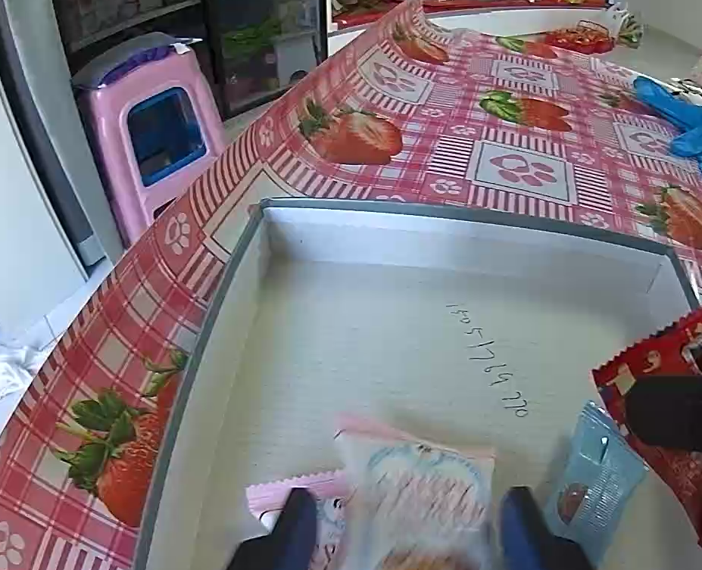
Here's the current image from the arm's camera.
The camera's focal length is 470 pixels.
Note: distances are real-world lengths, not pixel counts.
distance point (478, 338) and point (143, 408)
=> 5.7 inches
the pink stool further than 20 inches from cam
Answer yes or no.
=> yes
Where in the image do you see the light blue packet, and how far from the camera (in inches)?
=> (597, 480), 5.1 inches
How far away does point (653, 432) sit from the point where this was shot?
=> 3.7 inches
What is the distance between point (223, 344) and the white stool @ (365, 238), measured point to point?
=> white stool not visible
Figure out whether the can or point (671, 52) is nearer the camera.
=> not in frame
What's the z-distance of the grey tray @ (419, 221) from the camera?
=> 8.4 inches
